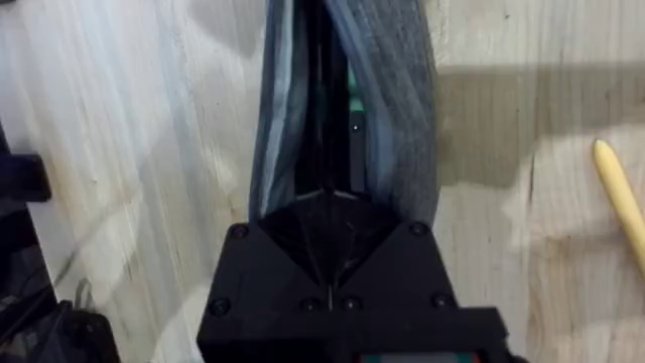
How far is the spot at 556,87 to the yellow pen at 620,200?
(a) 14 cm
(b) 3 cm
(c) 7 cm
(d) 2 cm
c
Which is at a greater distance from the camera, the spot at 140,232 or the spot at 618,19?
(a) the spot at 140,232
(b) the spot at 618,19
a
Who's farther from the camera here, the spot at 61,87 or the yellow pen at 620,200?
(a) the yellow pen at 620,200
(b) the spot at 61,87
b
